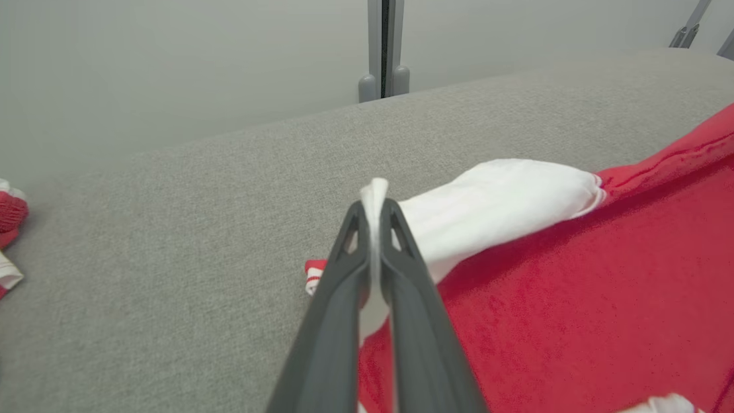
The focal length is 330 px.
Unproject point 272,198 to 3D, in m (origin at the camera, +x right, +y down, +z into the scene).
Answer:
(-0.073, -0.006, 0.253)

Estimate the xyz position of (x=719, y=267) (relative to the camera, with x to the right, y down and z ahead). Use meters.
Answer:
(0.223, 0.040, 0.186)

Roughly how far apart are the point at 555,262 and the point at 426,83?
2.059ft

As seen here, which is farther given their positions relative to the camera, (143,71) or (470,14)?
(470,14)

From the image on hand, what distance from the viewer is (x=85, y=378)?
0.172m

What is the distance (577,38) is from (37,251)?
1.072m

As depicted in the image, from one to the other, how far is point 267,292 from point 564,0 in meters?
0.894

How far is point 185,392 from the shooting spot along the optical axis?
166 millimetres

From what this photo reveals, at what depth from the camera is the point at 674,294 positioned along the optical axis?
0.177 metres

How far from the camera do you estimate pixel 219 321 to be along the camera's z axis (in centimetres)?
18.9

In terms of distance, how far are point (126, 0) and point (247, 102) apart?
0.223 meters

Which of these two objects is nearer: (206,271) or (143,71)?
(206,271)

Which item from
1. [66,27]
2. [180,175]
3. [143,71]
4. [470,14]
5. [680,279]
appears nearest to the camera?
[680,279]

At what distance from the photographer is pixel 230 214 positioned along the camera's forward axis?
244 mm

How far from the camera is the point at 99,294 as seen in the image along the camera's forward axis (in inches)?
8.11

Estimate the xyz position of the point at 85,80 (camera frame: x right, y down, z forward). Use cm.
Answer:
(-43.0, -19.2, 48.4)

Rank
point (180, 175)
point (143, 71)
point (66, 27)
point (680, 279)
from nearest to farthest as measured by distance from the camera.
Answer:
point (680, 279)
point (180, 175)
point (66, 27)
point (143, 71)

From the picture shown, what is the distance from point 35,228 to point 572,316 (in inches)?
15.15

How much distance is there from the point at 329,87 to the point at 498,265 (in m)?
0.548

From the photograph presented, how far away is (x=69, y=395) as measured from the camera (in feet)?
0.549

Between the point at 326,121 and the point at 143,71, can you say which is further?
the point at 143,71

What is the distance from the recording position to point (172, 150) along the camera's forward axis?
32.2 centimetres

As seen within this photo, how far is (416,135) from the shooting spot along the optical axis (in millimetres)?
301
